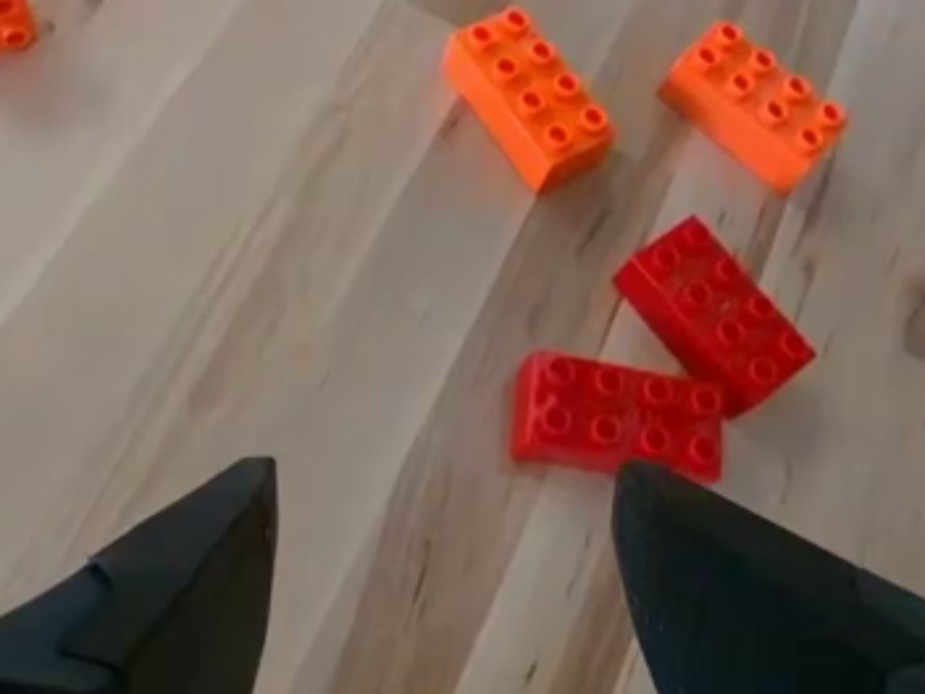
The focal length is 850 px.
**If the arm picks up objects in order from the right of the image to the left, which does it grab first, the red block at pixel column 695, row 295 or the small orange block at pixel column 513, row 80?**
the red block

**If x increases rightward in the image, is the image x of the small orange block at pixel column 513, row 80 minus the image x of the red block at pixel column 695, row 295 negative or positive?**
negative

